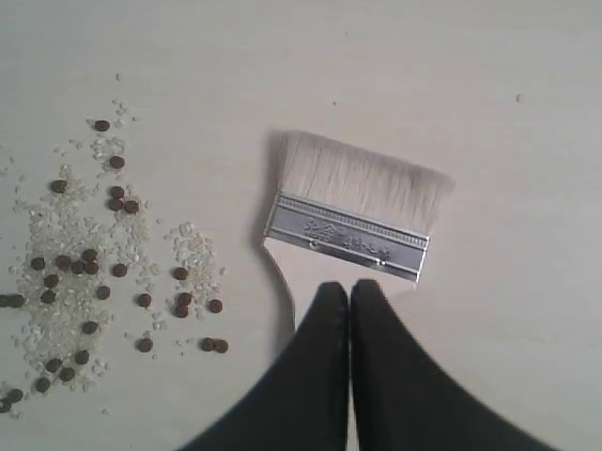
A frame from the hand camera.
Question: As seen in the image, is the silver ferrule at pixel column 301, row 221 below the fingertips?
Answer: no

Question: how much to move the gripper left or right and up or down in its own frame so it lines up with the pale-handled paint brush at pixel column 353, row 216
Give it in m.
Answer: right: 0.008, down: 0.058

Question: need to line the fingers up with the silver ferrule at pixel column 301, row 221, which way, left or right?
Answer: left

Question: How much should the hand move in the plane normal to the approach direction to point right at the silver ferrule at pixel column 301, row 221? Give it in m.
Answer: left: 0.023, down: 0.061

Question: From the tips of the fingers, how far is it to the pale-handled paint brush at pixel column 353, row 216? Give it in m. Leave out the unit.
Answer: 0.190

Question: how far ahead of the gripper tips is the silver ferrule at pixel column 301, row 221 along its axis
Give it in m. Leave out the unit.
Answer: 0.180

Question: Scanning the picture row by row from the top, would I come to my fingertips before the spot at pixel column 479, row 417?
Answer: yes

